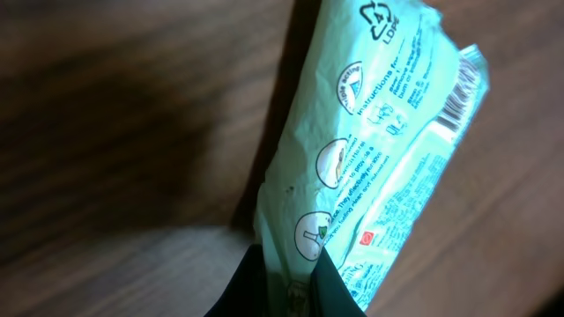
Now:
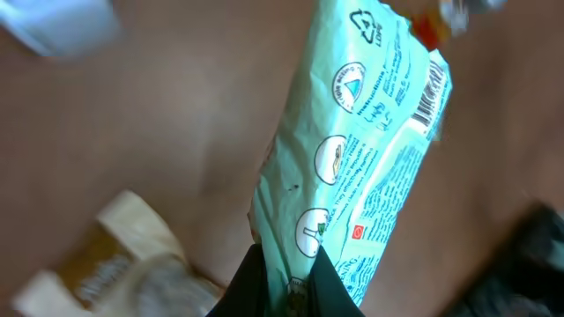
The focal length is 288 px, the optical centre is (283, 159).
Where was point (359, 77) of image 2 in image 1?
moved
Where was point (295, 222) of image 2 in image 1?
moved
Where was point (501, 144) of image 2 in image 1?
out of view
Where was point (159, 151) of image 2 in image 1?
out of view
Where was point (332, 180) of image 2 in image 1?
moved
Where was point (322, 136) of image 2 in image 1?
moved
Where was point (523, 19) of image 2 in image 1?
out of view
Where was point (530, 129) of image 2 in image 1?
out of view
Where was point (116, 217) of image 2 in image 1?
out of view
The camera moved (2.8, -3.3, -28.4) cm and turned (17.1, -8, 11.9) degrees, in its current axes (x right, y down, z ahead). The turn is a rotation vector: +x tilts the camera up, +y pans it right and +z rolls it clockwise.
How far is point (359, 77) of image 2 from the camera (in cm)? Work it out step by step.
Same point in image 1: it moved, so can't triangulate
Depth by eye ≈ 8.0 cm
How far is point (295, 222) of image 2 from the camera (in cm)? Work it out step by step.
Same point in image 1: it moved, so can't triangulate
Depth by eye ≈ 7.7 cm
